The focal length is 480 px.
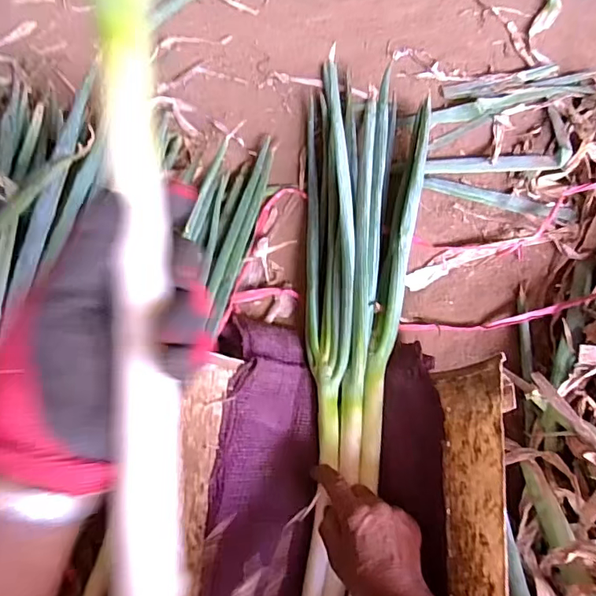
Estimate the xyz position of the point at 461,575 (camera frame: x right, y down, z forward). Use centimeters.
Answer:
(15.0, 25.2, 44.0)

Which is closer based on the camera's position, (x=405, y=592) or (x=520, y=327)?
(x=405, y=592)

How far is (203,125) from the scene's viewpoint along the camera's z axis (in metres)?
0.77

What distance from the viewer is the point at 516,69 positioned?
83.4 centimetres

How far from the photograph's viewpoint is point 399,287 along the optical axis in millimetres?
579

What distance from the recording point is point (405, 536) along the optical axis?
1.463 ft

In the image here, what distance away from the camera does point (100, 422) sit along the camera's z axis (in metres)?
0.22

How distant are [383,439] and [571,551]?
20.2cm

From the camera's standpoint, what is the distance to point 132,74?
0.827 ft

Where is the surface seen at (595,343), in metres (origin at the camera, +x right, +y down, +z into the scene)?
(0.358, 0.055, 0.553)

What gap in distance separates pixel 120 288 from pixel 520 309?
1.821ft

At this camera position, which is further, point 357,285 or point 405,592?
point 357,285

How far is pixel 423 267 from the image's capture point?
2.169 ft

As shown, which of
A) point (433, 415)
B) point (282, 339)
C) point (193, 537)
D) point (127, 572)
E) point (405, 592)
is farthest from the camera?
point (282, 339)

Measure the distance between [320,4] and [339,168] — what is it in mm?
504

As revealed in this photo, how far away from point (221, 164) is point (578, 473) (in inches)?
23.74

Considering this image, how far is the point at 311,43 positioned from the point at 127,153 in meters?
0.75

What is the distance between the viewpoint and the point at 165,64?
0.83 m

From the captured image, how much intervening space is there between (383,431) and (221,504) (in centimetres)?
18.5

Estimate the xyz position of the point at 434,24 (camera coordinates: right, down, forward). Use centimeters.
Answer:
(26.6, -53.6, 89.3)

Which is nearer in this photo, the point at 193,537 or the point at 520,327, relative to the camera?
the point at 193,537

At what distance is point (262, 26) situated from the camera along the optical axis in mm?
892

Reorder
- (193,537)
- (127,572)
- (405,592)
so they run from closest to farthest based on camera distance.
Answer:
(127,572) < (405,592) < (193,537)
